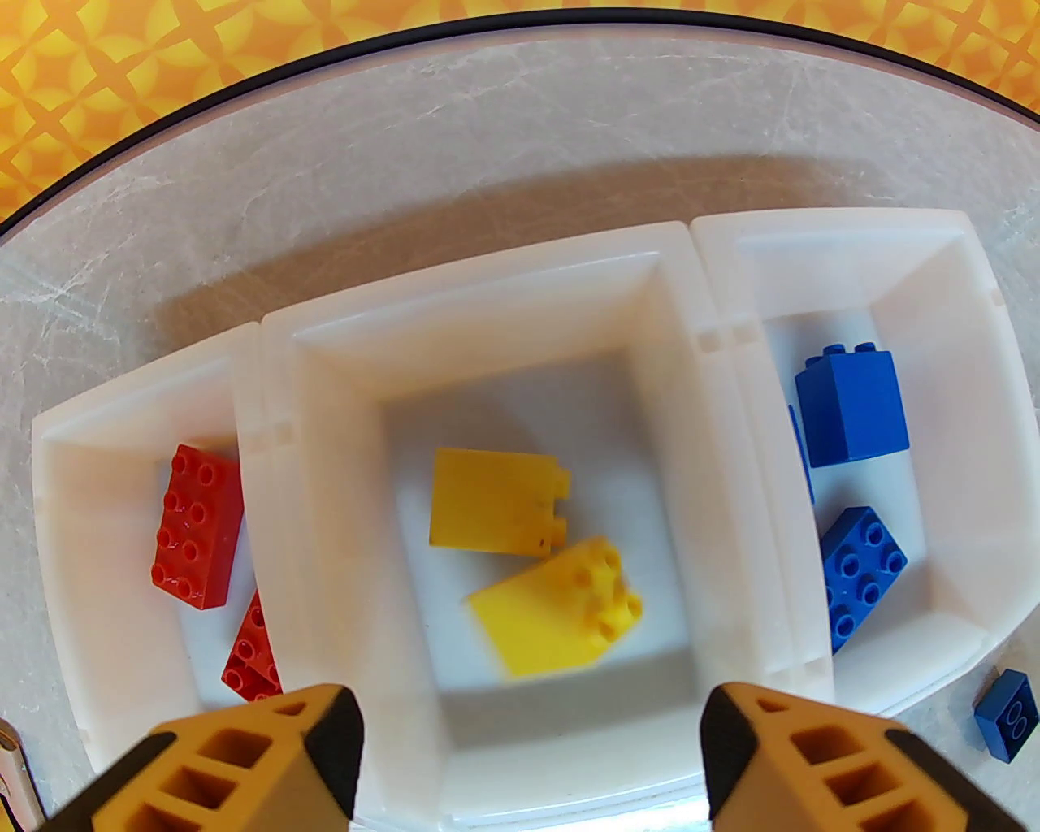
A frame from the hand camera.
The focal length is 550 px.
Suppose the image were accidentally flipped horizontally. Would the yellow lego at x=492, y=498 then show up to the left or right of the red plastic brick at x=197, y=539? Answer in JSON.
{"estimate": "left"}
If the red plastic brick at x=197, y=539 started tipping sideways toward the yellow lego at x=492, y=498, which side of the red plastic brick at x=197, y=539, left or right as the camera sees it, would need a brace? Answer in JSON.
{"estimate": "right"}
